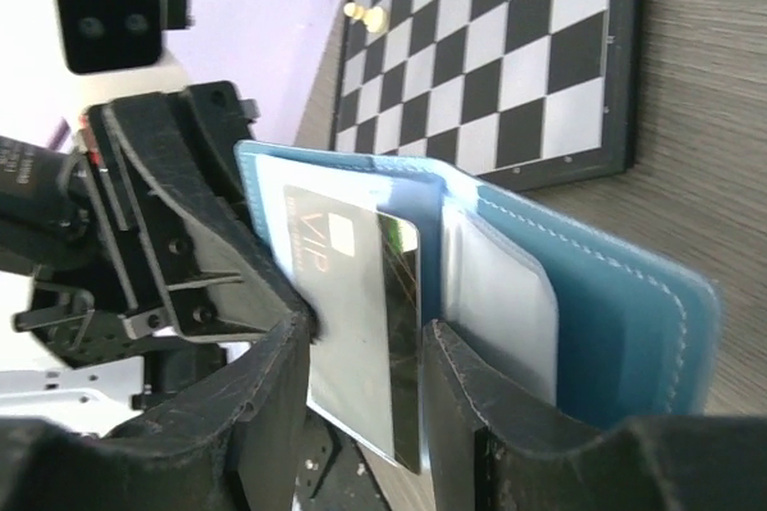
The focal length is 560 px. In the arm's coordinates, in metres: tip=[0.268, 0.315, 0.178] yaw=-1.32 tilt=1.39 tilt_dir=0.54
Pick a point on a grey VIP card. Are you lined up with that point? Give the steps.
Grey VIP card: pixel (351, 242)
Spot straight below the gripper: (388, 329)
Error right in the image ≈ 0.002 m
Error up in the image ≈ 0.021 m
Image right, in the arm's axes = (cos(yaw), sin(yaw)) = (cos(-1.32), sin(-1.32)) = (0.248, -0.969)
Image up, in the arm's axes = (-sin(yaw), cos(yaw)) = (0.969, 0.248)
Move = error right × image right + error up × image up = 0.002 × (0.248, -0.969) + 0.021 × (0.969, 0.248) = (0.021, 0.003) m
Target = tip + move = (0.268, 0.315) + (0.021, 0.003) = (0.289, 0.318) m
Distance to move = √(0.021² + 0.003²) = 0.021 m
Lined up (within 0.02 m)? 0.021 ≥ 0.02, so no
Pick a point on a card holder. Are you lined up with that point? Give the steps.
Card holder: pixel (638, 305)
Spot straight below the gripper: (388, 329)
Error right in the image ≈ 0.069 m
Error up in the image ≈ -0.008 m (as if seen from straight overhead; perspective puts the point's pixel above the landing spot)
Image right, in the arm's axes = (cos(yaw), sin(yaw)) = (cos(-1.32), sin(-1.32)) = (0.248, -0.969)
Image up, in the arm's axes = (-sin(yaw), cos(yaw)) = (0.969, 0.248)
Move = error right × image right + error up × image up = 0.069 × (0.248, -0.969) + (-0.008) × (0.969, 0.248) = (0.009, -0.069) m
Target = tip + move = (0.268, 0.315) + (0.009, -0.069) = (0.277, 0.246) m
Distance to move = √(0.009² + (-0.069)²) = 0.070 m
Lined up (within 0.02 m)? 0.070 ≥ 0.02, so no
